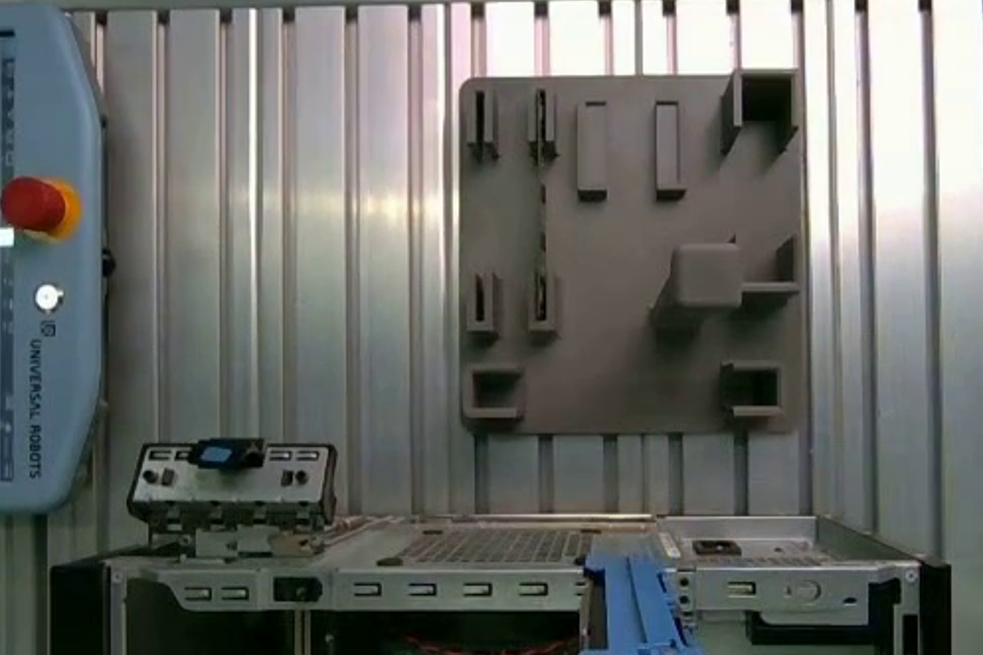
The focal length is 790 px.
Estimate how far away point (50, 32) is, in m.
0.44
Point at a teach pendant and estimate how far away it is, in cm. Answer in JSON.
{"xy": [20, 246], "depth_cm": 44.1}
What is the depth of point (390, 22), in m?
0.48
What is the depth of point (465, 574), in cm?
30.9
